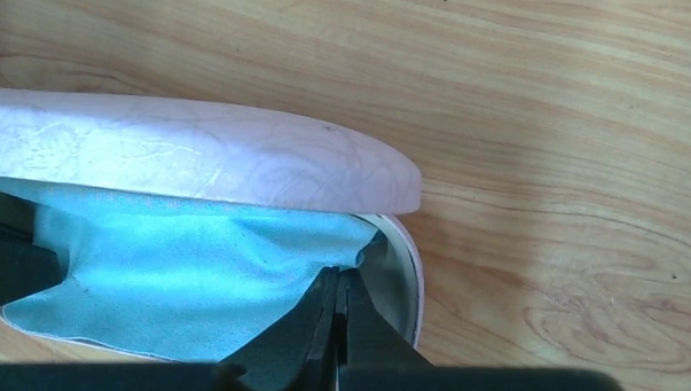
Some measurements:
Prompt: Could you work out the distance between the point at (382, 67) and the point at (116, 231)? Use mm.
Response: 109 mm

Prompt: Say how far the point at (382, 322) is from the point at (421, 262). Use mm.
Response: 45 mm

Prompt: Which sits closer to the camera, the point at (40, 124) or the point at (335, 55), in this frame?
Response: the point at (40, 124)

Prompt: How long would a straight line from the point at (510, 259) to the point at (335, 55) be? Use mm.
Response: 79 mm

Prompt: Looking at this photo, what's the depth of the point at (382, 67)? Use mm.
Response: 146 mm

